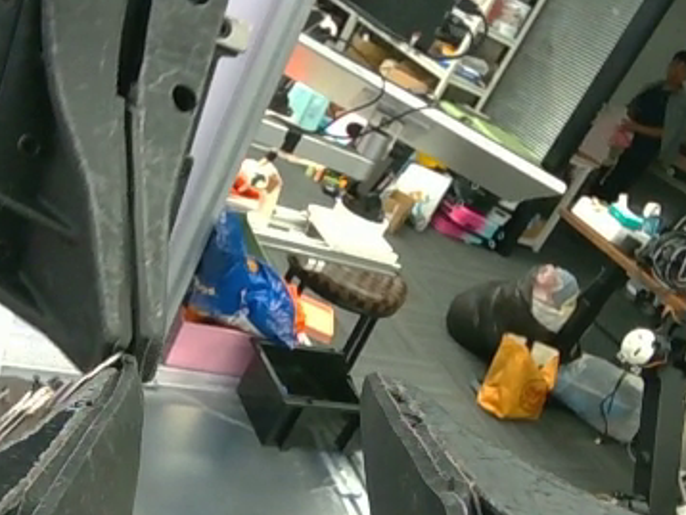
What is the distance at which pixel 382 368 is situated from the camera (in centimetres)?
303.6

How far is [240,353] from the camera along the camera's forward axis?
0.93m

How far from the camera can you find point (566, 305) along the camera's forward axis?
130.79 inches

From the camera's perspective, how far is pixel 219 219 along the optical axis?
0.84 meters

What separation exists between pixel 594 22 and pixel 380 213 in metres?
4.07

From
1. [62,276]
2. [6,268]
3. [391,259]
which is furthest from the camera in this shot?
[391,259]

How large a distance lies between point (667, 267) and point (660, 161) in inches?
80.34

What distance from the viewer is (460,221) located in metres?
5.21

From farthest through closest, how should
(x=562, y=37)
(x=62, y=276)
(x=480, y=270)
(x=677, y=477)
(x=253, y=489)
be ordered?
(x=562, y=37)
(x=480, y=270)
(x=677, y=477)
(x=253, y=489)
(x=62, y=276)

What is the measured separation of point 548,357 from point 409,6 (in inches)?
102.50

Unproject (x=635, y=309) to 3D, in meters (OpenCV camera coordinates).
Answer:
(1.460, 0.265, 3.912)

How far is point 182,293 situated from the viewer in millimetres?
856

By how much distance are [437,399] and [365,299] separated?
4.459 ft

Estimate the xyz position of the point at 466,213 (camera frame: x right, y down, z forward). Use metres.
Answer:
(0.821, -0.290, 5.193)

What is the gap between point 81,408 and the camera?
0.11 m

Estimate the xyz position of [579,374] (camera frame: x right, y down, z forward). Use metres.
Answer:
(1.058, 0.530, 3.467)

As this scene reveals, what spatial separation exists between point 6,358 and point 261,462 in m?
0.30

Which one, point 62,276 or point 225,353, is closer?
point 62,276

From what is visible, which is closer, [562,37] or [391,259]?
[391,259]

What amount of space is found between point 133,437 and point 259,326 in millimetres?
793

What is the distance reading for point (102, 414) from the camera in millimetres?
110

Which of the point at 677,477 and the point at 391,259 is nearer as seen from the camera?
the point at 677,477

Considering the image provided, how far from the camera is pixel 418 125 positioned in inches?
37.55
